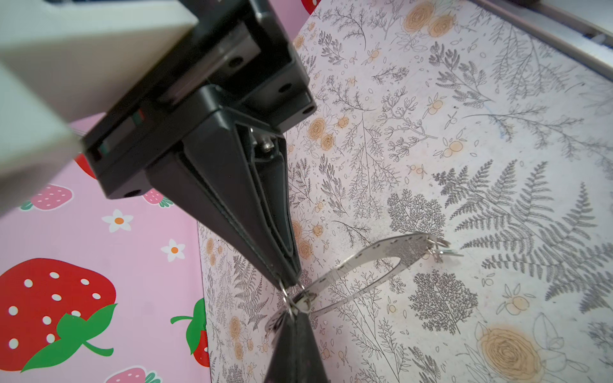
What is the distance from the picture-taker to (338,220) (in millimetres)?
332

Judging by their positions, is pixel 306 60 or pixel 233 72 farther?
pixel 306 60

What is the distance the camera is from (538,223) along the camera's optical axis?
0.635 feet

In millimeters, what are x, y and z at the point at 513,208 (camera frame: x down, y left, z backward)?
(6, -208, -206)

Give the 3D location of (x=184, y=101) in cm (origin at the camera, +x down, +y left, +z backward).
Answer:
(-3.5, 4.3, -8.0)

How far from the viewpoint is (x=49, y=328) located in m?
0.380

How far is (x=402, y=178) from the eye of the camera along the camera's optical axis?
0.279m

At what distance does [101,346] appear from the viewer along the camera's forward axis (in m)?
0.412

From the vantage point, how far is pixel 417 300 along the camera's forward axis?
244 millimetres

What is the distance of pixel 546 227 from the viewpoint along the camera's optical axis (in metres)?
0.190

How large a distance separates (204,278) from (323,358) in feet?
1.261

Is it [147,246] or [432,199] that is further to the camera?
[147,246]

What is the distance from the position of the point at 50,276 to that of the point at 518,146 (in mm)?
751

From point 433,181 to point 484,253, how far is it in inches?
3.37

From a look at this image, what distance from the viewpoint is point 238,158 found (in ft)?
0.267

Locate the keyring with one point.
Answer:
[391,246]

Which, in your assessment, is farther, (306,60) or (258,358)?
(306,60)
